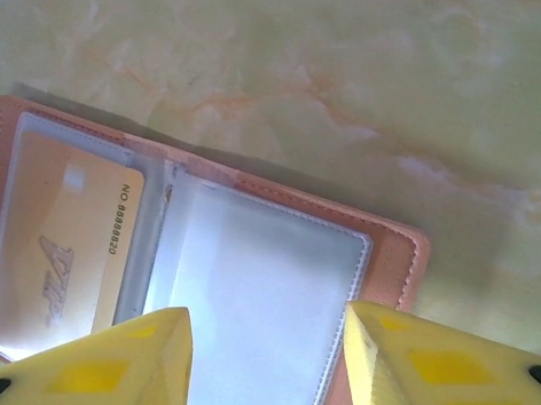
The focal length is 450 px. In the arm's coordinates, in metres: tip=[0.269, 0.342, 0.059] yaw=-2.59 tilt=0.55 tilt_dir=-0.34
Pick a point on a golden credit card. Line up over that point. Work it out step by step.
Golden credit card: pixel (62, 231)
Going straight down, the gripper lands at: (318, 270)
Gap right in the image ≈ -0.099 m
Gap up in the image ≈ 0.007 m
Image right, in the arm's axes = (cos(yaw), sin(yaw)) = (cos(-2.59), sin(-2.59)) = (-0.852, -0.524)
Image up, in the arm's axes = (-sin(yaw), cos(yaw)) = (0.524, -0.852)
Move = gap right × image right + gap up × image up = -0.099 × (-0.852, -0.524) + 0.007 × (0.524, -0.852) = (0.088, 0.046) m
Goal = tip + move = (0.269, 0.342) + (0.088, 0.046) = (0.357, 0.388) m
Length of the move = √(0.088² + 0.046²) = 0.099 m
Lined up to begin with (within 0.02 m)? 0.099 ≥ 0.02, so no
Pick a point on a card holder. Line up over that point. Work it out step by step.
Card holder: pixel (393, 246)
Going straight down, the gripper lands at: (318, 270)
Gap right in the image ≈ 0.021 m
Gap up in the image ≈ 0.008 m
Image right, in the arm's axes = (cos(yaw), sin(yaw)) = (cos(-2.59), sin(-2.59)) = (-0.852, -0.524)
Image up, in the arm's axes = (-sin(yaw), cos(yaw)) = (0.524, -0.852)
Move = gap right × image right + gap up × image up = 0.021 × (-0.852, -0.524) + 0.008 × (0.524, -0.852) = (-0.014, -0.018) m
Goal = tip + move = (0.269, 0.342) + (-0.014, -0.018) = (0.255, 0.324) m
Length of the move = √((-0.014)² + (-0.018)²) = 0.023 m
Lined up to begin with (within 0.02 m)? 0.023 ≥ 0.02, so no
